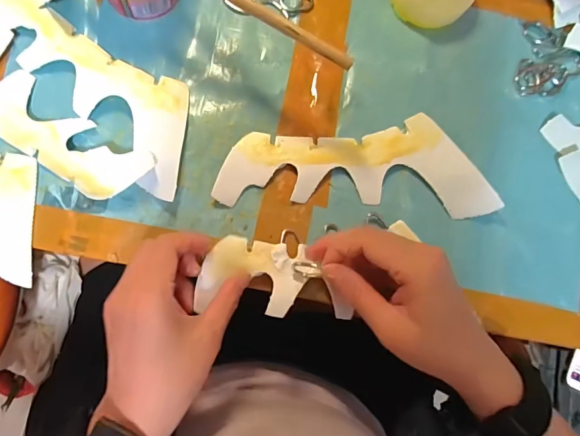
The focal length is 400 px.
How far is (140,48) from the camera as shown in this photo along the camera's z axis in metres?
0.312

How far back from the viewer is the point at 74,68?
0.292m

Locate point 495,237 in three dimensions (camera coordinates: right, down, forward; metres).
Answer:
(0.173, 0.016, 0.353)

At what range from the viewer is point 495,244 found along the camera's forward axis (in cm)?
35.5

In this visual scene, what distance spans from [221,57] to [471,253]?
26.5cm

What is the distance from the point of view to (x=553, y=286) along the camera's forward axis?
1.180 ft

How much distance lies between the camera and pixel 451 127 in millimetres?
353

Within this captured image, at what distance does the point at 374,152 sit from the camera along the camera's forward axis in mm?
333

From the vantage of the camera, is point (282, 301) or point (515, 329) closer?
point (282, 301)

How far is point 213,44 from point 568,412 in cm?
127.1

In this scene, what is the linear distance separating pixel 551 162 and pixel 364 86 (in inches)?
6.93

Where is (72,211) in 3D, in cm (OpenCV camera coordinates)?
(-16.8, -0.5, 29.7)

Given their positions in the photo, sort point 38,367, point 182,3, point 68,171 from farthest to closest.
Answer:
point 38,367, point 182,3, point 68,171

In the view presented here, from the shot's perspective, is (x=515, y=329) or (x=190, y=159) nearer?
(x=190, y=159)

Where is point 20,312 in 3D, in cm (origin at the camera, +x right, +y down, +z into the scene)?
(-29.7, 10.4, 42.4)

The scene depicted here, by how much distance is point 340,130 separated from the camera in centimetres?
33.4

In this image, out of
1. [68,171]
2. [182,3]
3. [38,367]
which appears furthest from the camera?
[38,367]

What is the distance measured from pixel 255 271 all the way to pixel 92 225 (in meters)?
0.132

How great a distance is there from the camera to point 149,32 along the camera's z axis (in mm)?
314

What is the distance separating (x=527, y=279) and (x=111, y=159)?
353 millimetres

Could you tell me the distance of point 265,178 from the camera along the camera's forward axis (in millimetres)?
318

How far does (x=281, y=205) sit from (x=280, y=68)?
114 millimetres

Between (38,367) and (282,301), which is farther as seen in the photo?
(38,367)
